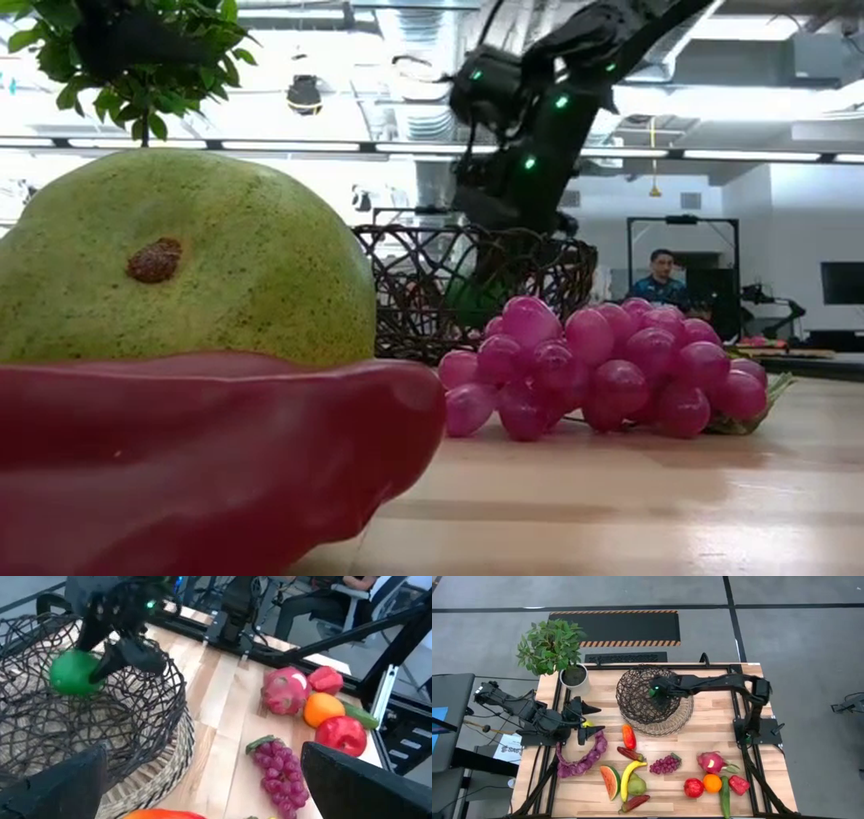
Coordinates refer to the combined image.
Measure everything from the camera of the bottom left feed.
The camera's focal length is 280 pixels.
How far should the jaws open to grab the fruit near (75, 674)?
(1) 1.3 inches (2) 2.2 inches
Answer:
2
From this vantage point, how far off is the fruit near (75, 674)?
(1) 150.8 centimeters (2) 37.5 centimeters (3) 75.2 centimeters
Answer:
2
